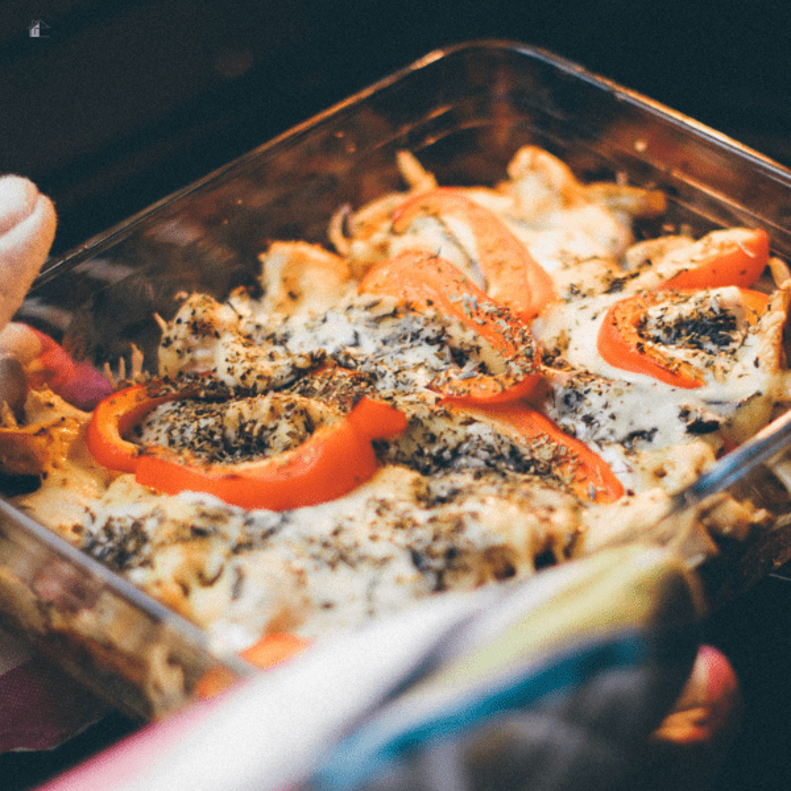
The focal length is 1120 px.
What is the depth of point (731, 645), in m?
0.31
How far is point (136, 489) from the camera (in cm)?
29.8
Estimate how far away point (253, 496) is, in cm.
28.6
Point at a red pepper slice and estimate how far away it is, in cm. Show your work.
Position in the image: (252, 479)
Edges: (88, 447), (376, 463)
Apparent span = sqrt((376 - 88)^2 + (463 - 447)^2) = 288 px
True span: about 7.5 cm
Distance from the camera = focal length * true span / apparent span = 1120 * 7.5 / 288 = 29.2 cm
